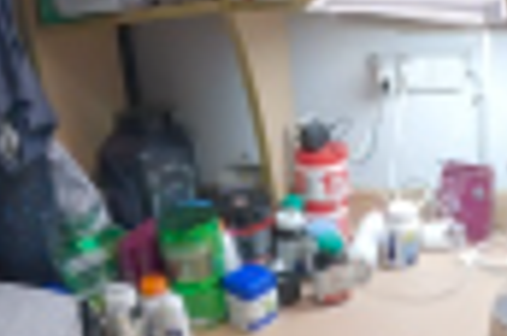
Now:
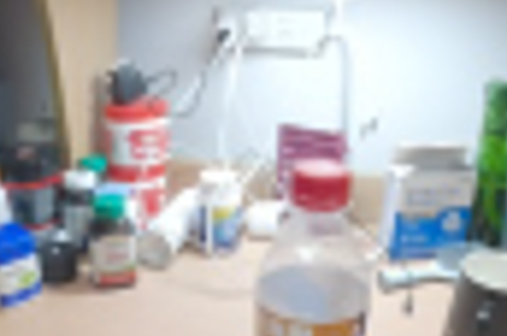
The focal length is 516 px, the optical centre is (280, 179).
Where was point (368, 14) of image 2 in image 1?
[496, 55]
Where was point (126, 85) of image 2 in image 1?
[314, 136]
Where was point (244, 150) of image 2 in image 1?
[408, 178]
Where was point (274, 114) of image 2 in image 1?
[430, 147]
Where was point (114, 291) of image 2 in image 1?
[333, 307]
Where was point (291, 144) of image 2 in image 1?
[451, 175]
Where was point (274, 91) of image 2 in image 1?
[425, 124]
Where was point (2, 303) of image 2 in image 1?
[250, 328]
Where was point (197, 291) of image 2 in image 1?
[397, 300]
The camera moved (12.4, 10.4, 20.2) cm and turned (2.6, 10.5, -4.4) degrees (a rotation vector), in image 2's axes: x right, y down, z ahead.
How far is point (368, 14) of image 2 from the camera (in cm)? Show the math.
In image 1: (496, 55)
Lens distortion: too large to triangulate
Depth ~ 85.7 cm
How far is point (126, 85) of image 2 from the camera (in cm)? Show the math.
In image 1: (314, 136)
Lens distortion: too large to triangulate
Depth ~ 72.9 cm
